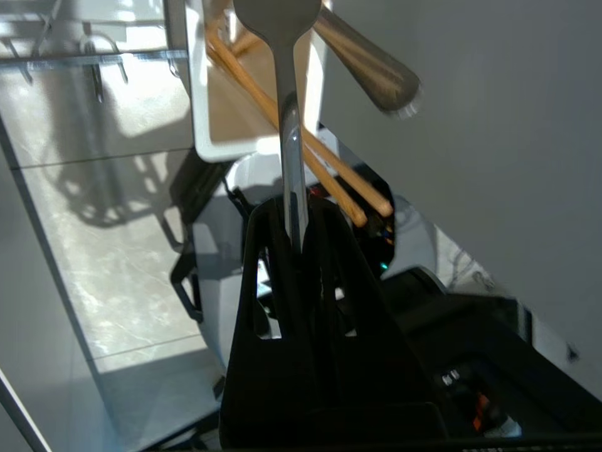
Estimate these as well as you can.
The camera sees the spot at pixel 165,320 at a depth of 113 cm.
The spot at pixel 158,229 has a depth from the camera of 95 cm.
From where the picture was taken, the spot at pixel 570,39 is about 16 cm away.
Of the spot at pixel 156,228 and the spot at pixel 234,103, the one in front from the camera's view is the spot at pixel 234,103.
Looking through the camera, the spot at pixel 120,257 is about 95 cm away.
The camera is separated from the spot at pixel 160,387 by 130 cm.
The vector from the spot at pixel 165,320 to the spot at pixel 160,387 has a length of 32 cm.
